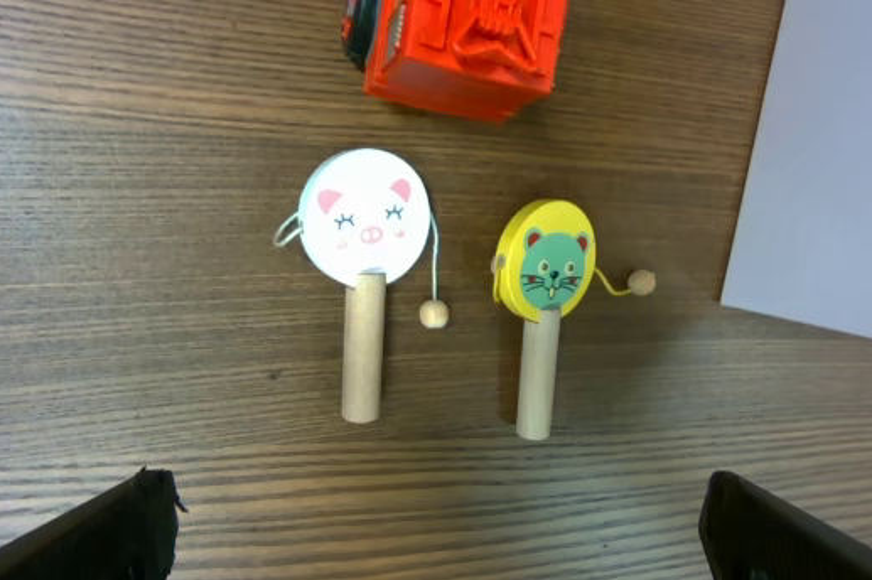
Dragging both straight at the camera, does the red toy truck reach it before the yellow cat-face rattle drum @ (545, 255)?
Yes

A list sorted from nearest to farthest from the camera puts the red toy truck before the yellow cat-face rattle drum. Is that order wrong or correct?
Correct

